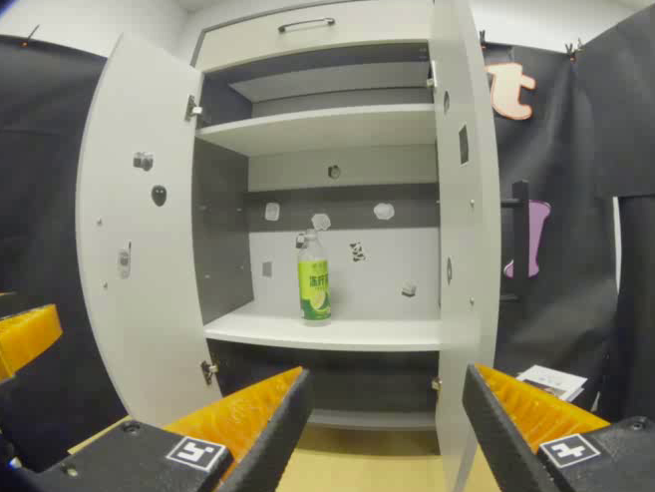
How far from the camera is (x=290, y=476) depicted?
52.7 cm

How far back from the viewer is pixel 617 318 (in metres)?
0.79

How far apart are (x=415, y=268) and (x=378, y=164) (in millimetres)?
306

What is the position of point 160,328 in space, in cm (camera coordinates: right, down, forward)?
(-30.5, 15.9, 51.7)

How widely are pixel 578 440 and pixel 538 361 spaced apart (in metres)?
1.23

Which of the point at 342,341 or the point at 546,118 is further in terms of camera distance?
the point at 546,118

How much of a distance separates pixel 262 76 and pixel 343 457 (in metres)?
0.97

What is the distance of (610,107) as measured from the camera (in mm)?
668

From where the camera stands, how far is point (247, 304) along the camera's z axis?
33.56 inches

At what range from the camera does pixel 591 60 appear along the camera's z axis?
2.186 feet

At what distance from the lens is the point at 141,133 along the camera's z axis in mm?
440

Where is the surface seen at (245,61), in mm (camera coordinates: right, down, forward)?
(-171, -411, 538)

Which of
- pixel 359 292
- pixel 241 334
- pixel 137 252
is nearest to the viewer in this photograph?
pixel 137 252

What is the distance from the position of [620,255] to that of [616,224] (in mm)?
138

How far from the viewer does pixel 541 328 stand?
3.149ft

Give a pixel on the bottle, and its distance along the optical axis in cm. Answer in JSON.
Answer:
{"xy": [313, 278], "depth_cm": 65.7}

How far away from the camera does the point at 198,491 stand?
0.05m

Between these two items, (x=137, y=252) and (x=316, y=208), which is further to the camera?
(x=316, y=208)
